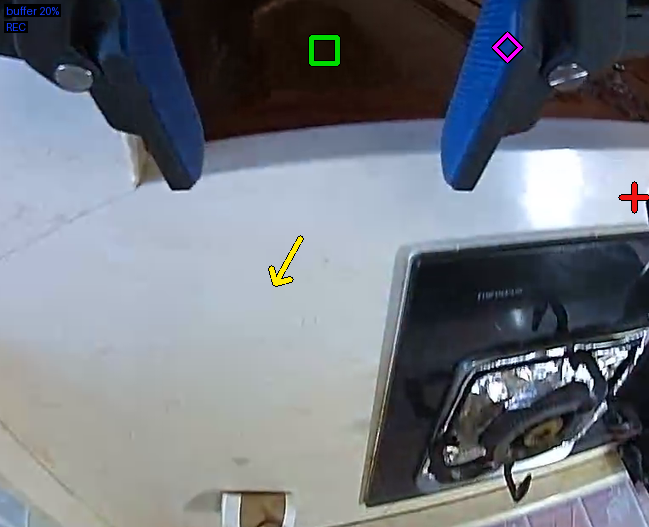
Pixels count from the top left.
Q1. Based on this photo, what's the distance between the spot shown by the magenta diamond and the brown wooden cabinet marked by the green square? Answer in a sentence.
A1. Measured point to point, the spot shown by the magenta diamond and the brown wooden cabinet marked by the green square are 42.8 cm apart.

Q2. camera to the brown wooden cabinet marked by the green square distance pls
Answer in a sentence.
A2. The estimated depth of the brown wooden cabinet marked by the green square from the camera is 46.2 cm.

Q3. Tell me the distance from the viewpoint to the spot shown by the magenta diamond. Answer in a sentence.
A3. From the viewpoint of this photo, the spot shown by the magenta diamond is 7.0 cm away.

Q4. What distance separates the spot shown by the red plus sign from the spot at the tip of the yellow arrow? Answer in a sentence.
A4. Going straight from the spot shown by the red plus sign to the spot at the tip of the yellow arrow covers 25.5 cm.

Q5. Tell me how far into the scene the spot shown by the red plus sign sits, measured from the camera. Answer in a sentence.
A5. The distance from the camera to the spot shown by the red plus sign is 31.9 cm.

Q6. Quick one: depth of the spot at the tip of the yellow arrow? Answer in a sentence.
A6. From where the picture was taken, the spot at the tip of the yellow arrow is about 31.2 cm away.

